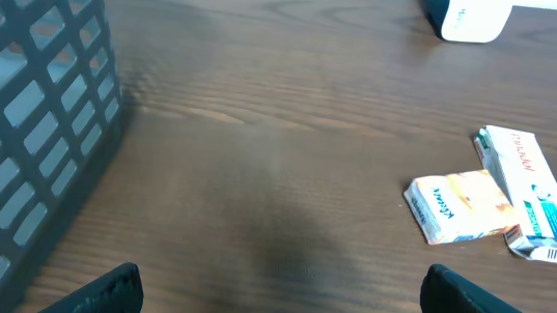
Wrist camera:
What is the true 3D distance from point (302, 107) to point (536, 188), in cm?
The distance is about 23 centimetres.
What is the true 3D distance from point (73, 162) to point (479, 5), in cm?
The distance is about 50 centimetres.
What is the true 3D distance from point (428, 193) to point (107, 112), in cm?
The distance is about 27 centimetres.
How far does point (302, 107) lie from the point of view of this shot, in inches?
Maybe 14 inches.
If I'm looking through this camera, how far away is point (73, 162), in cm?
Somewhere near 23 centimetres.
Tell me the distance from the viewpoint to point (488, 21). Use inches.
Around 18 inches.
